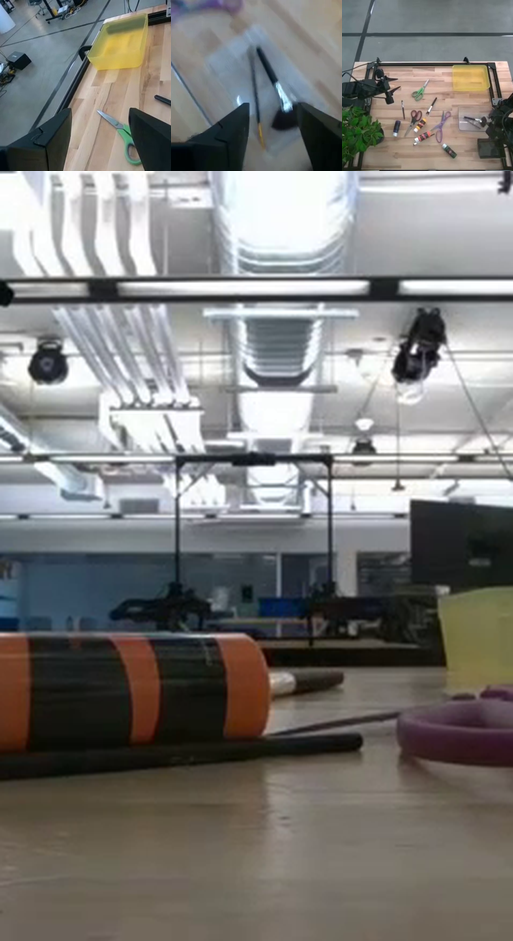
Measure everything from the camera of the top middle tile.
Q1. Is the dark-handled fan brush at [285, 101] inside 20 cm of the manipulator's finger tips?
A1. yes

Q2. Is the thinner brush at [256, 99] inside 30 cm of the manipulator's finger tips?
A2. yes

